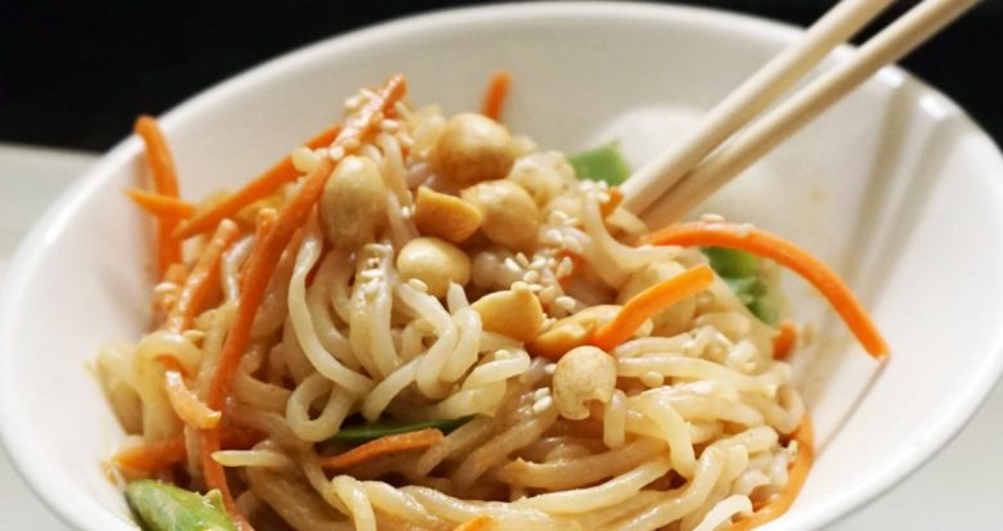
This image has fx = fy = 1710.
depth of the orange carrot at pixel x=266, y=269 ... 25.8 centimetres.
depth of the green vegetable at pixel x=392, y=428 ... 25.1 centimetres.
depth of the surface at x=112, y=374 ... 27.4 centimetres.
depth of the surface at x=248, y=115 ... 32.1 centimetres.
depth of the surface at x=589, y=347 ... 24.6 centimetres.
